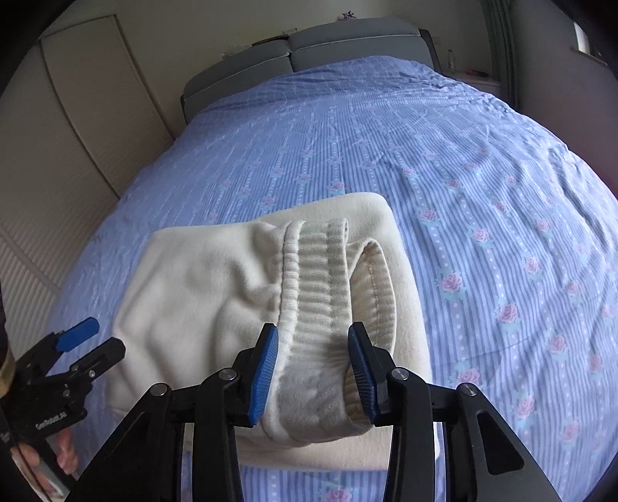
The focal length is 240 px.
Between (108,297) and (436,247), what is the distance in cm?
54.6

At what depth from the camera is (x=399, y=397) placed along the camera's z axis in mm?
66

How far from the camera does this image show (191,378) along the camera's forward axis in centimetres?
14.7

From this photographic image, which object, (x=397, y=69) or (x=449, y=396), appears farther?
(x=397, y=69)

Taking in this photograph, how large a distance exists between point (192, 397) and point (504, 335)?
220 millimetres

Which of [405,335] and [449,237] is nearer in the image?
[405,335]

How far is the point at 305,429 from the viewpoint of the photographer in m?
0.10

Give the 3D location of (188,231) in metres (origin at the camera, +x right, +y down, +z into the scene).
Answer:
(-0.138, -0.039, 0.238)

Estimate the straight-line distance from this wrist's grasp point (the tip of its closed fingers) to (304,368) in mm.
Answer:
21

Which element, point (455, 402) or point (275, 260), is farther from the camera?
point (275, 260)

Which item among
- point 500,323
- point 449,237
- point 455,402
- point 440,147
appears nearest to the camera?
point 455,402

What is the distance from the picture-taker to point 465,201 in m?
0.24

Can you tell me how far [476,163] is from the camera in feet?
0.89

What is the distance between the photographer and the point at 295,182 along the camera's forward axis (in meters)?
0.36

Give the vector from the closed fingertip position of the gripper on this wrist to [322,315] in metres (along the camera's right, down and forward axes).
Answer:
(0.005, -0.007, 0.012)

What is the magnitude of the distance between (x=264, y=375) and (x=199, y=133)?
1254 millimetres

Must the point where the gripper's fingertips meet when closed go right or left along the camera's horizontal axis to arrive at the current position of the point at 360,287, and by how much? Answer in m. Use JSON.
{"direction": "right", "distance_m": 0.032}

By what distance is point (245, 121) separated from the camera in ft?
2.37

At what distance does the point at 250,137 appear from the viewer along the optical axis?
564mm

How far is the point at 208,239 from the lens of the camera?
0.21 metres

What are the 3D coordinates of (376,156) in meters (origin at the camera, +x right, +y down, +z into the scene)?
(0.102, -0.173, 0.342)

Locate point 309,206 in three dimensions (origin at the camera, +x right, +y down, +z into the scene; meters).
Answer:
(-0.004, -0.061, 0.238)

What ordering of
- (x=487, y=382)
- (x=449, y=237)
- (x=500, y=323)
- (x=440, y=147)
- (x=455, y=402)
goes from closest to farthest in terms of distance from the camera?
(x=455, y=402) < (x=487, y=382) < (x=500, y=323) < (x=449, y=237) < (x=440, y=147)

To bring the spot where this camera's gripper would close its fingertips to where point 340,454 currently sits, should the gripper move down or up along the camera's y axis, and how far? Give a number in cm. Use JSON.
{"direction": "down", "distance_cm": 7.4}

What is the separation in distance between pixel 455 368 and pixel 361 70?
4.052 feet

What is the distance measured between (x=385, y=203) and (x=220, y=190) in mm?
316

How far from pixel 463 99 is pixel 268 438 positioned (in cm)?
84.3
